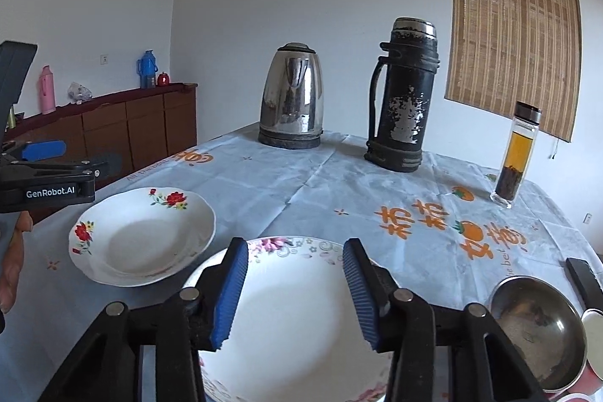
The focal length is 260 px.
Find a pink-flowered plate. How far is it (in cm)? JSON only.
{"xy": [296, 362], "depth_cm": 15.6}
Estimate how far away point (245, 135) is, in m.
0.68
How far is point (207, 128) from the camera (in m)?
2.45
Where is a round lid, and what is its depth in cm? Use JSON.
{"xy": [294, 47], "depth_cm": 54.8}
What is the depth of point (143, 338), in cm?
6.2
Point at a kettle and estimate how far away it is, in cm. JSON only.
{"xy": [291, 106], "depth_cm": 58.6}
